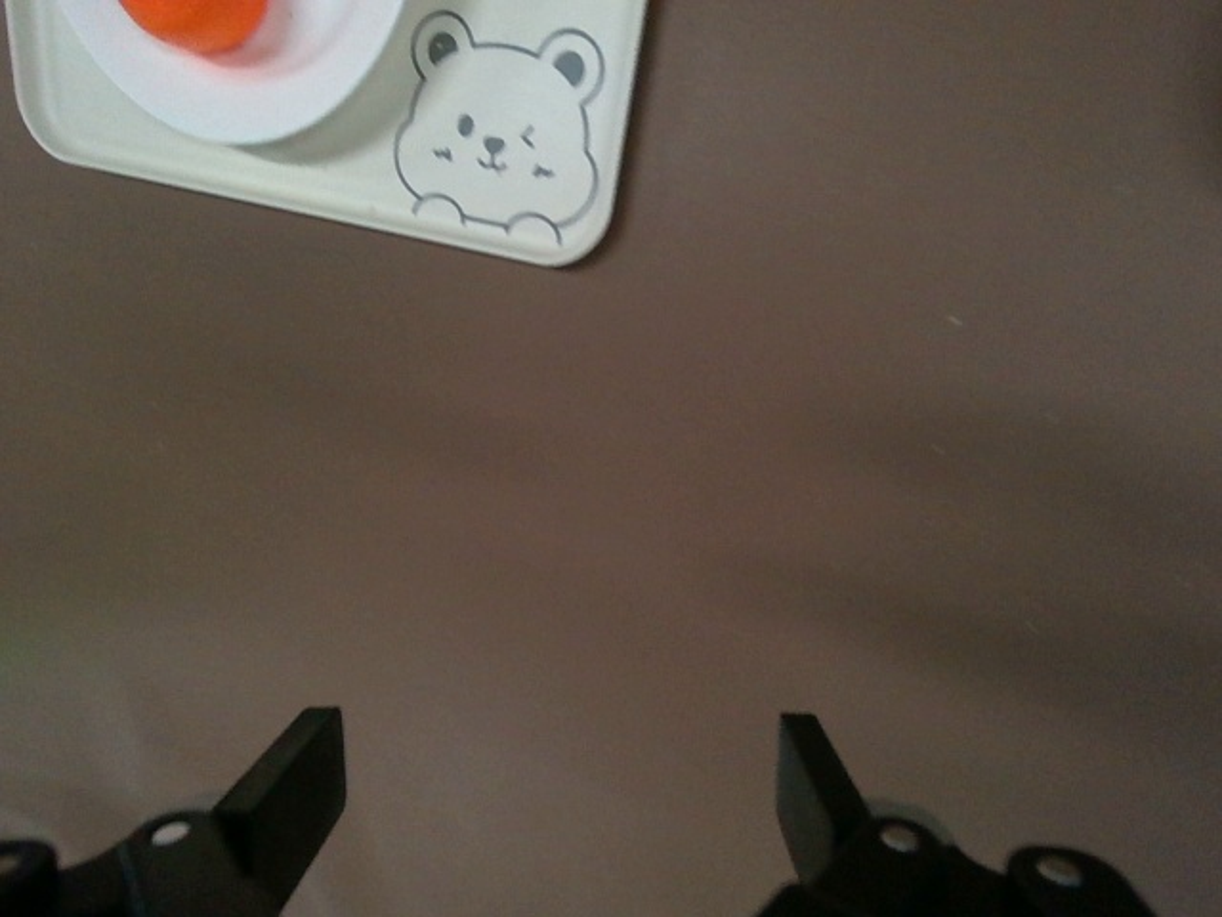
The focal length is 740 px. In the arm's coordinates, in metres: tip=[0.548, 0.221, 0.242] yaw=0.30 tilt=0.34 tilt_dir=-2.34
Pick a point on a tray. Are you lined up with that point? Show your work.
Tray: pixel (478, 142)
Where the gripper would land: (731, 445)
Offset right in the image ≈ -0.136 m
Offset up in the image ≈ 0.159 m
Image right, in the arm's axes = (cos(yaw), sin(yaw)) = (cos(0.30), sin(0.30)) = (0.955, 0.296)
Image up, in the arm's axes = (-sin(yaw), cos(yaw)) = (-0.296, 0.955)
Move = offset right × image right + offset up × image up = -0.136 × (0.955, 0.296) + 0.159 × (-0.296, 0.955) = (-0.177, 0.112) m
Goal = tip + move = (0.548, 0.221) + (-0.177, 0.112) = (0.371, 0.333) m
Length of the move = √((-0.177)² + 0.112²) = 0.209 m
Lined up (within 0.02 m)? 0.209 ≥ 0.02, so no
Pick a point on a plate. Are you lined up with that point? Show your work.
Plate: pixel (256, 94)
Where the gripper would land: (731, 445)
Offset right in the image ≈ -0.271 m
Offset up in the image ≈ 0.193 m
Image right, in the arm's axes = (cos(yaw), sin(yaw)) = (cos(0.30), sin(0.30)) = (0.955, 0.296)
Image up, in the arm's axes = (-sin(yaw), cos(yaw)) = (-0.296, 0.955)
Move = offset right × image right + offset up × image up = -0.271 × (0.955, 0.296) + 0.193 × (-0.296, 0.955) = (-0.316, 0.104) m
Goal = tip + move = (0.548, 0.221) + (-0.316, 0.104) = (0.232, 0.325) m
Length of the move = √((-0.316)² + 0.104²) = 0.333 m
Lined up (within 0.02 m)? 0.333 ≥ 0.02, so no
